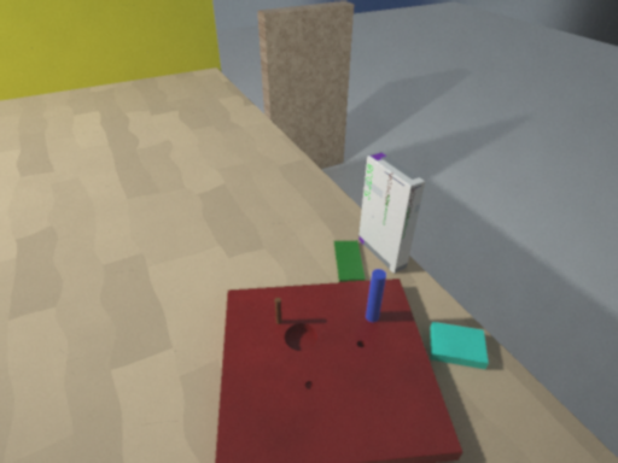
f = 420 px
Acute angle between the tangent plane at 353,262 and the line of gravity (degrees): 90
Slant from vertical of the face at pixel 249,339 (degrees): 90
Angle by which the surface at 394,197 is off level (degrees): 90
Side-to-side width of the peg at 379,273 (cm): 1.4
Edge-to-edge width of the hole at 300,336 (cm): 3.3
